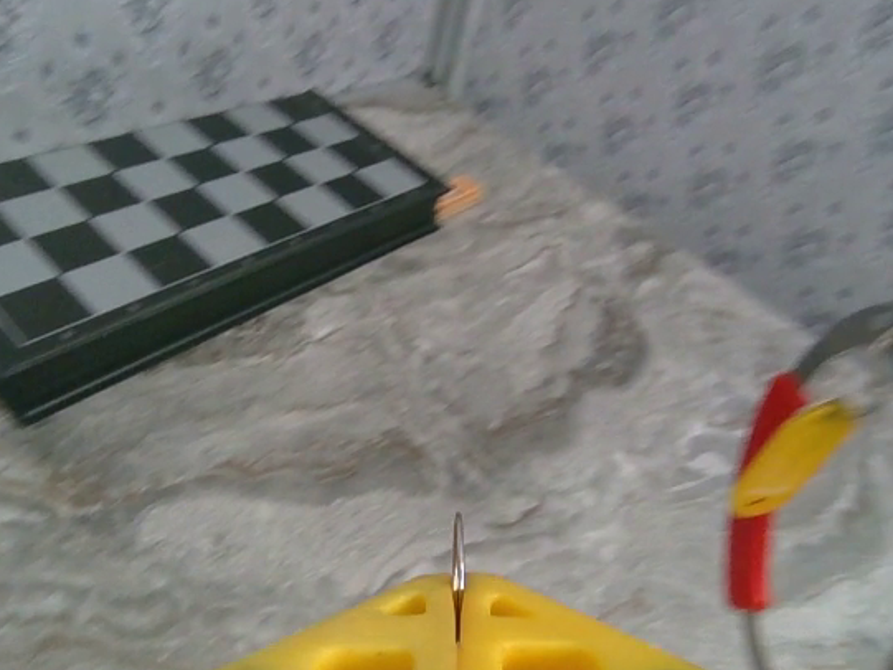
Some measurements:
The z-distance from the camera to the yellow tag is 7.0 in.
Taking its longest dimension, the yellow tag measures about 1.8 in.
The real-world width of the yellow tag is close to 0.6 in.
